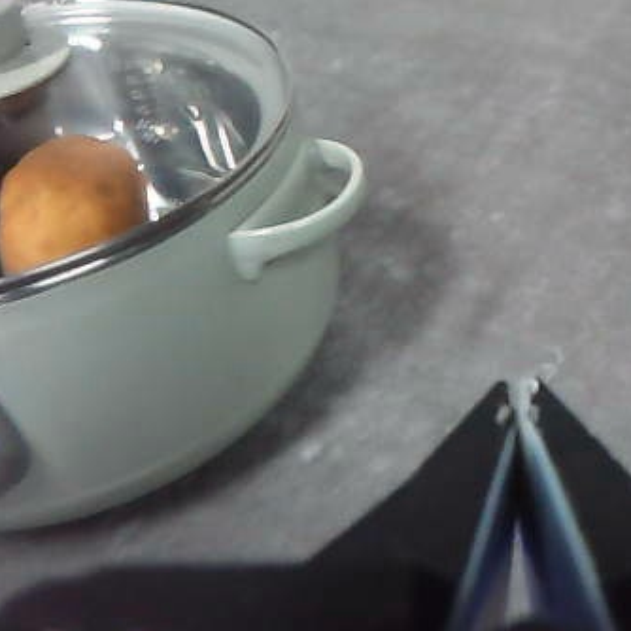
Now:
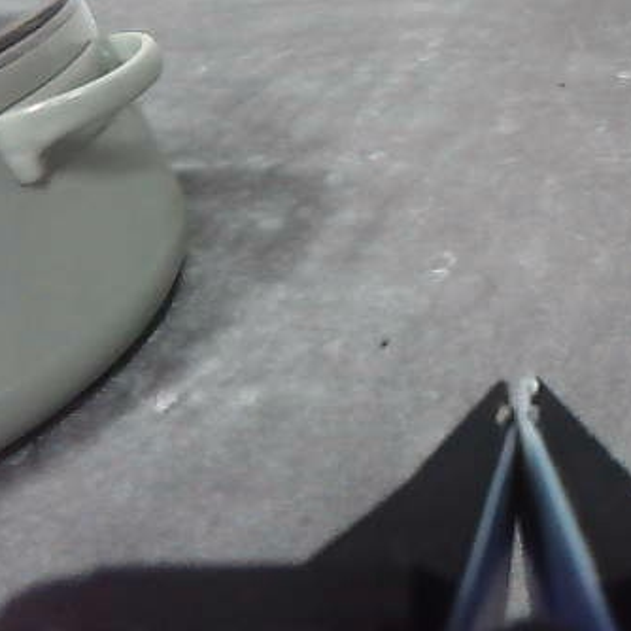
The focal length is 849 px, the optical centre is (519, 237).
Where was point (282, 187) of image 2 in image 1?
[411, 234]
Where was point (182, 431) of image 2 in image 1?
[326, 487]
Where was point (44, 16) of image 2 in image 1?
[275, 132]
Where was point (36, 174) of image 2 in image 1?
[257, 276]
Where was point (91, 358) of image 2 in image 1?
[261, 410]
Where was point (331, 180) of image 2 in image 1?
[455, 237]
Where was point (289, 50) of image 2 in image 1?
[417, 61]
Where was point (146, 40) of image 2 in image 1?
[356, 166]
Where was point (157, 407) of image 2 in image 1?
[304, 455]
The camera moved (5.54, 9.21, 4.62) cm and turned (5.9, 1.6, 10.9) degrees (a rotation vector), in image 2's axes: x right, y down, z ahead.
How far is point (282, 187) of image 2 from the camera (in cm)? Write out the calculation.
Same point in image 1: (411, 234)
Lens distortion: small
Without the rotation = (411, 234) rotated by (-5.9, -1.6, -10.9) degrees = (396, 344)
Shift in y = 344 - 187 = 157 px
Pixels from centre = 344 - 237 = 107 px
Depth = (focal length * move down - pixels from centre * move ahead) / shift = (849 * 9.21 - 107 * 4.62) / 157 = (7819.29 - 494.34) / 157 = 7324.95 / 157 = 46.7 cm
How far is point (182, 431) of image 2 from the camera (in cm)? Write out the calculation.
Same point in image 1: (326, 487)
Lens distortion: small
Without the rotation = (326, 487) rotated by (-5.9, -1.6, -10.9) degrees = (355, 623)
Shift in y = 623 - 431 = 192 px
Pixels from centre = 623 - 237 = 386 px
Depth = (focal length * move down - pixels from centre * move ahead) / shift = (849 * 9.21 - 386 * 4.62) / 192 = (7819.29 - 1783.32) / 192 = 6035.97 / 192 = 31.4 cm
